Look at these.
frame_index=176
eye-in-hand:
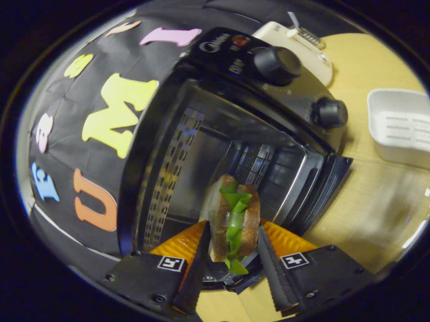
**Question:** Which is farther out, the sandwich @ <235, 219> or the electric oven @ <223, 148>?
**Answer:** The electric oven.

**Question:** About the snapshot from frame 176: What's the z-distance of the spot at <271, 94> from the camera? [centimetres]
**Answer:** 8.6 cm.

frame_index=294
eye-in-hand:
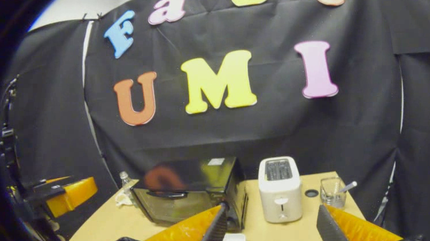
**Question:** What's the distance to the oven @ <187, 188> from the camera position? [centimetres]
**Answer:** 50.2 cm.

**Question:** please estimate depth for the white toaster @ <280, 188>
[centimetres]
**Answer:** 46.1 cm.

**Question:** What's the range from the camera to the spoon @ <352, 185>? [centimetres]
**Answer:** 38.3 cm.

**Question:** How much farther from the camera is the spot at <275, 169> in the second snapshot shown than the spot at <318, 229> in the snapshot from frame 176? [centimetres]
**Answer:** 43.0 cm.

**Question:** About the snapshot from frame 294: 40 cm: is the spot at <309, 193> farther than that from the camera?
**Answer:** Yes.

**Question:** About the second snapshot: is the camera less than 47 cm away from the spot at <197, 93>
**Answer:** No.

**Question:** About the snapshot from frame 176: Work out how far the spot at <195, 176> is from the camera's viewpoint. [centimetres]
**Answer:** 43.3 cm.

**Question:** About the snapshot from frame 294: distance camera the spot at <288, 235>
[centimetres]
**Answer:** 41.6 cm.

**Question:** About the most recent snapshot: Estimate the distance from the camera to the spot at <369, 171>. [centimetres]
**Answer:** 69.2 cm.

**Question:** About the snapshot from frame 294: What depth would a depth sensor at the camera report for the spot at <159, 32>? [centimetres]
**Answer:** 92.7 cm.

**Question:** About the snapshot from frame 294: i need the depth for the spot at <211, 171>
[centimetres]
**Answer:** 57.7 cm.

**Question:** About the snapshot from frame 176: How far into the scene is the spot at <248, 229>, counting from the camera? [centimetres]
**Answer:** 10.5 cm.

